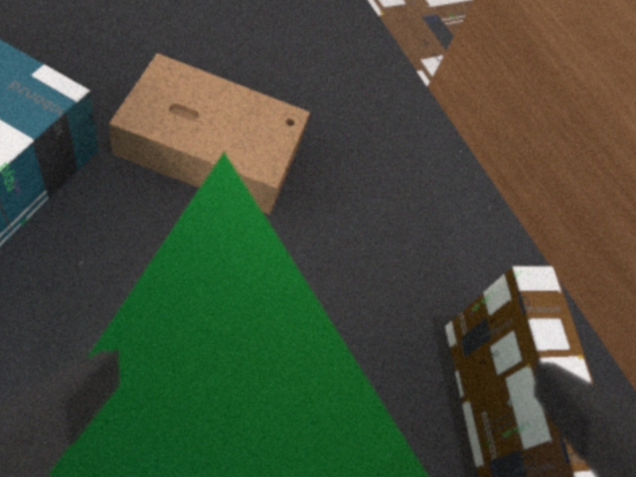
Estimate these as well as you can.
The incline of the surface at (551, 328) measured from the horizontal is 0 deg.
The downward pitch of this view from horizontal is 59 deg.
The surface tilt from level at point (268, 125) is 0 deg.
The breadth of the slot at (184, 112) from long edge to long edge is 1 cm.
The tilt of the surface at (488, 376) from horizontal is 90 deg.
